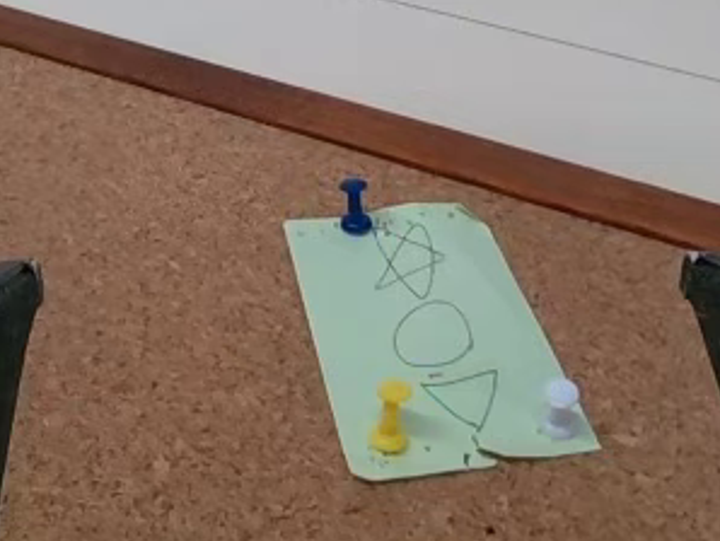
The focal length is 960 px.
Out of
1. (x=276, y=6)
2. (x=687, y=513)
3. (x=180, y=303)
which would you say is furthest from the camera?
(x=276, y=6)

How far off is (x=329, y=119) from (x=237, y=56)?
6.2 centimetres

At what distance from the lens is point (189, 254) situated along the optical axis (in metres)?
0.23

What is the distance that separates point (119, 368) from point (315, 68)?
0.471 ft

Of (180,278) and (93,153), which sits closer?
(180,278)

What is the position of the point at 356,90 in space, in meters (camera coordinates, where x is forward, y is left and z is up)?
(0.300, 0.002, 0.057)

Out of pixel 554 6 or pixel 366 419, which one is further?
pixel 554 6

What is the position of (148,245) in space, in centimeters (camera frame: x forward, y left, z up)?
(22.7, 5.2, 0.6)

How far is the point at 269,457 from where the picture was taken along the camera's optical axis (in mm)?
188

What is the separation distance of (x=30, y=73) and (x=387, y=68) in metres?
0.11

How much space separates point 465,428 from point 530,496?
0.02 metres

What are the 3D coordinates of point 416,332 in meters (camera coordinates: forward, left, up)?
(0.213, -0.012, -0.013)

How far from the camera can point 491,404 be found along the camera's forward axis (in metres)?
0.20

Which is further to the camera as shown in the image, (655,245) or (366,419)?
(655,245)

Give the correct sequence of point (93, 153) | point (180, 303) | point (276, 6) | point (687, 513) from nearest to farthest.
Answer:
point (687, 513) < point (180, 303) < point (93, 153) < point (276, 6)

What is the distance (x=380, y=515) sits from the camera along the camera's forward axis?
181mm

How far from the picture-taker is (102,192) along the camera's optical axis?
0.24m

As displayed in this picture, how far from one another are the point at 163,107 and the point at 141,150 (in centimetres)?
2.1

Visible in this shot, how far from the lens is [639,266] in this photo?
0.23 metres

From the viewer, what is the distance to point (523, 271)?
0.23 meters

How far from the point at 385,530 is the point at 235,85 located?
14.5 centimetres

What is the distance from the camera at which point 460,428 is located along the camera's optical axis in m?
0.20

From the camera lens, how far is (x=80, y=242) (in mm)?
226
